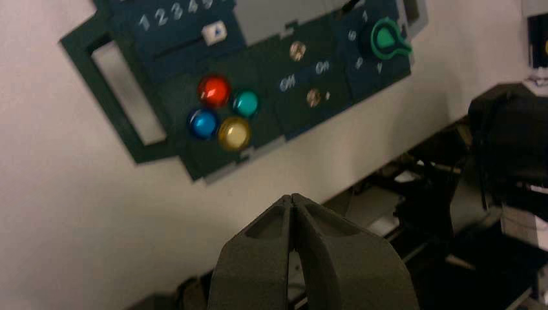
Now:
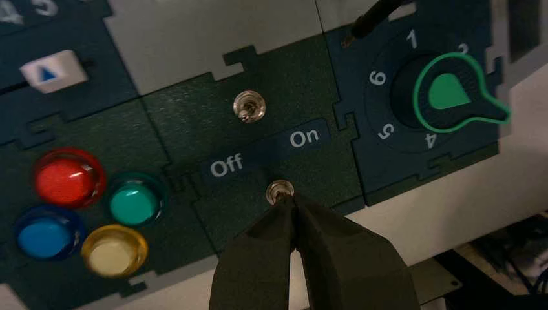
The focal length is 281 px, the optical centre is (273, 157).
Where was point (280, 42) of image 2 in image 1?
[308, 18]
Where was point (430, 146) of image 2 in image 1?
[379, 71]
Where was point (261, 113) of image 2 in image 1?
[303, 53]
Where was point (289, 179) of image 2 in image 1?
[316, 89]
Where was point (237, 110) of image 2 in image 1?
[292, 52]
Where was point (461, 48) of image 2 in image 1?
[386, 17]
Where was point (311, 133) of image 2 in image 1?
[326, 64]
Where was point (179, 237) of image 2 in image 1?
[265, 125]
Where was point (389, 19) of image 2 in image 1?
[354, 7]
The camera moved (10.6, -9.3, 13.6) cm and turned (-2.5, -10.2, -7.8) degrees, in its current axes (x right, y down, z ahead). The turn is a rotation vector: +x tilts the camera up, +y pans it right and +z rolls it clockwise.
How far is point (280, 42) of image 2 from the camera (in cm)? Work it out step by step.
Same point in image 1: (308, 18)
Lens distortion: small
Corrected for the turn = (308, 18) rotated by (2.5, 10.2, 7.8) degrees = (383, 6)
Disparity in x = 383 − 280 = 103 px
Pixels from centre = 383 − 273 = 110 px
Depth = (focal length × move right − pixels from centre × move ahead) ÷ disparity = (281 × 10.6 − 110 × 13.6) ÷ 103 = (2978.6 − 1496) ÷ 103 = 1482.6 ÷ 103 = 14.4 cm
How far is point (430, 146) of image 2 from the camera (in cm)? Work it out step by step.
Same point in image 1: (379, 71)
Lens distortion: small
Corrected for the turn = (379, 71) rotated by (2.5, 10.2, 7.8) degrees = (456, 69)
Disparity in y = 69 − 146 = -77 px
Pixels from centre = 69 − 157 = -88 px
Depth = (focal length × move down − pixels from centre × move ahead) ÷ disparity = (281 × (-9.3) − (-88) × 13.6) ÷ (-77) = (-2613.3 − (-1196.8)) ÷ (-77) = -1416.5 ÷ (-77) = 18.4 cm
